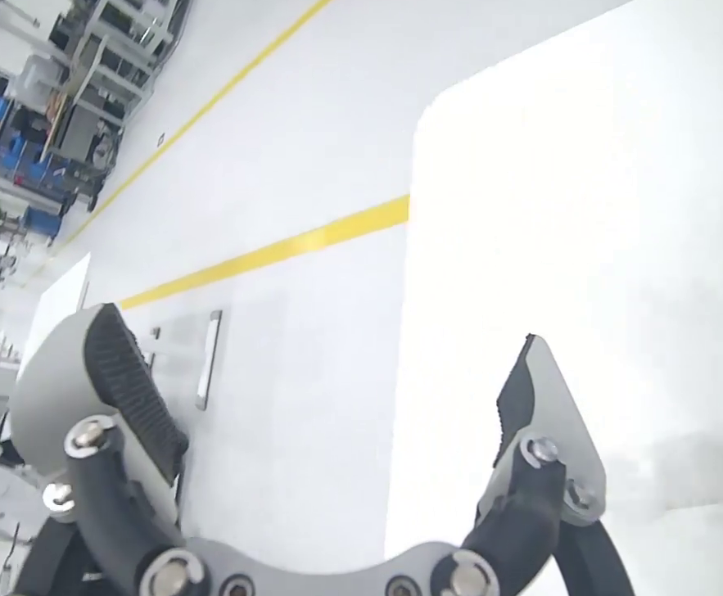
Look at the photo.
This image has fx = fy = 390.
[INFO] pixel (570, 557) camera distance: 3.2 in.
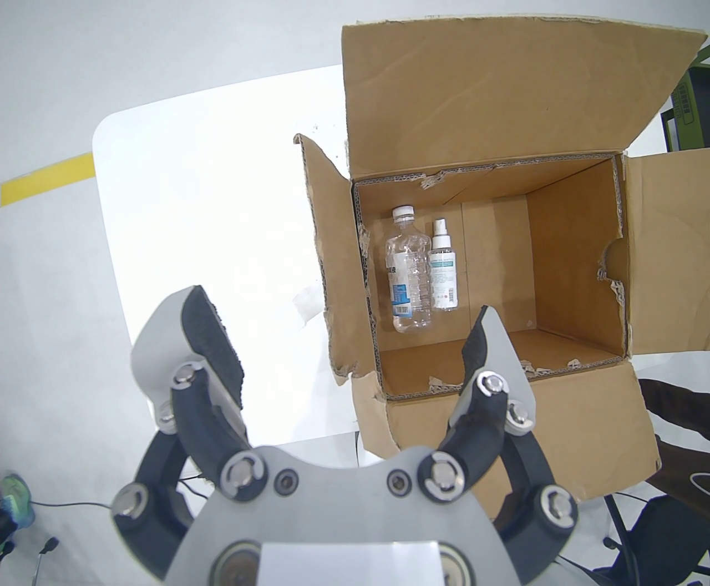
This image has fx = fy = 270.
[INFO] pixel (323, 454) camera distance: 19.2 in.
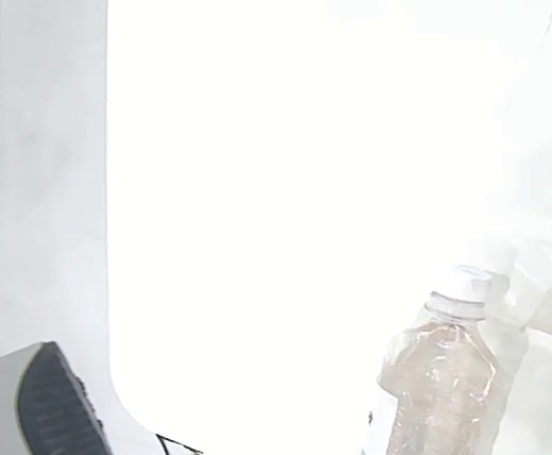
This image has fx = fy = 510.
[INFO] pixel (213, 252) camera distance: 14.3 in.
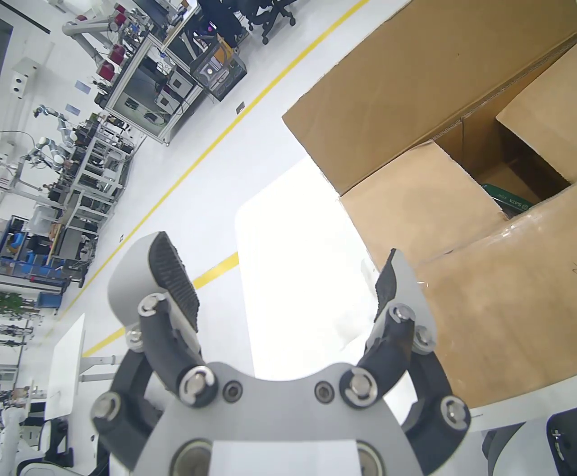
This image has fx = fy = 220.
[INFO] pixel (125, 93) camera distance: 101.7 in.
